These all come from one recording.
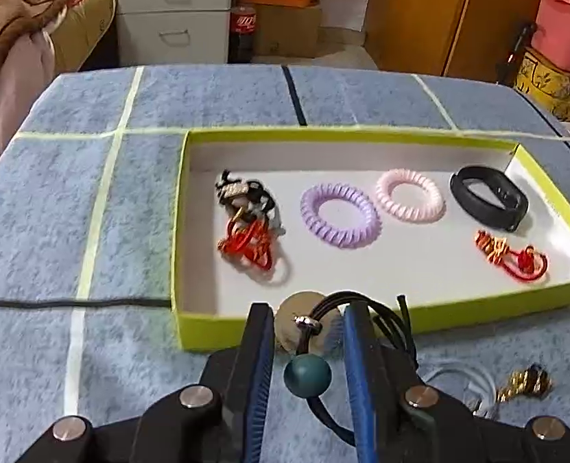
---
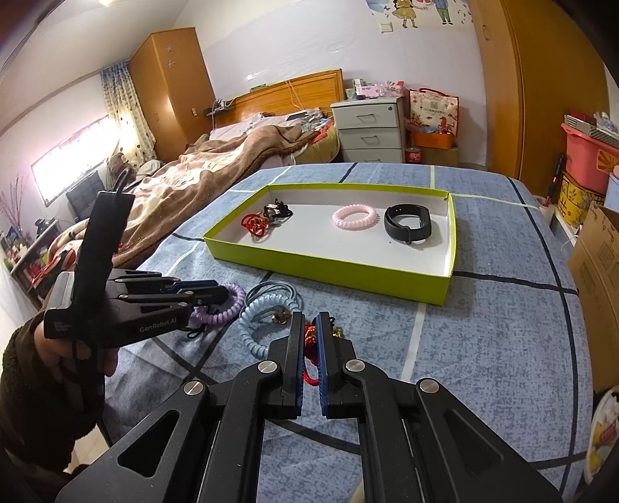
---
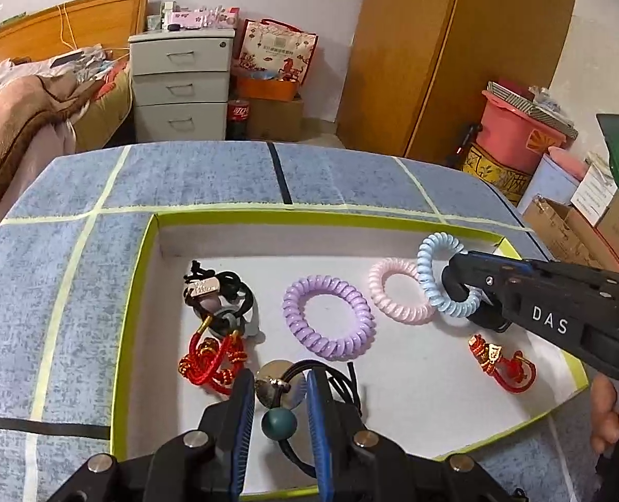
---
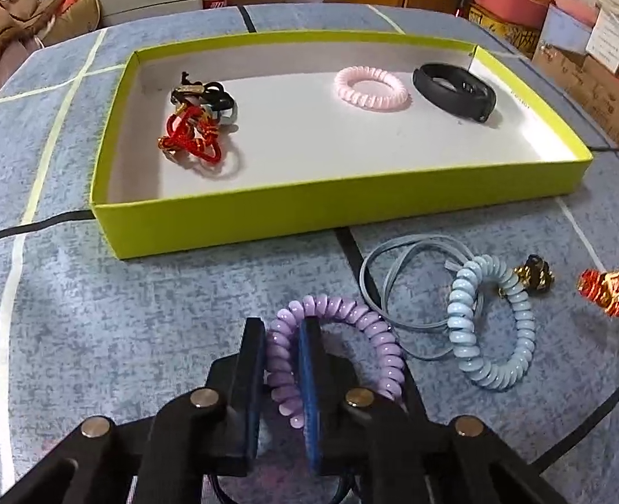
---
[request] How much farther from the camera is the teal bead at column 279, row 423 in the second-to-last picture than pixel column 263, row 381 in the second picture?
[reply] 0.035 meters
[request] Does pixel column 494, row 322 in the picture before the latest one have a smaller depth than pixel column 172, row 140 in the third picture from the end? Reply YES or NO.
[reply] YES
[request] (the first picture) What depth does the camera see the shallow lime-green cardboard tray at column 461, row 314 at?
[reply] 0.212 meters
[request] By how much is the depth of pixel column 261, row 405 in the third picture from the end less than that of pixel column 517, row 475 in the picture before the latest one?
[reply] 0.063 meters
